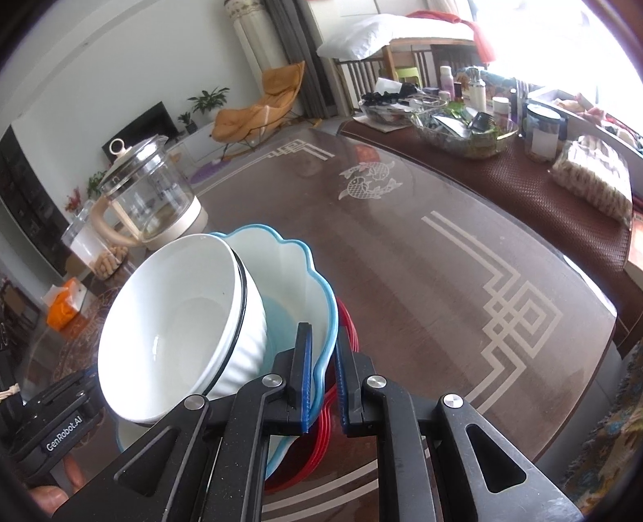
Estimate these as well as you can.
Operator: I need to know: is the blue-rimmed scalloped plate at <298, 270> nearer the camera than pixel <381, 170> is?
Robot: Yes.
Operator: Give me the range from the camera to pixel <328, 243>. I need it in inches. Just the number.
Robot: 10.7
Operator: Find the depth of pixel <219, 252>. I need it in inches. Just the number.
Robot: 5.0
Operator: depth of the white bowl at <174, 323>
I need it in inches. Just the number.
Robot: 5.7
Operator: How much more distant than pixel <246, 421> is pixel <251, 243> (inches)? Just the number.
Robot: 4.2
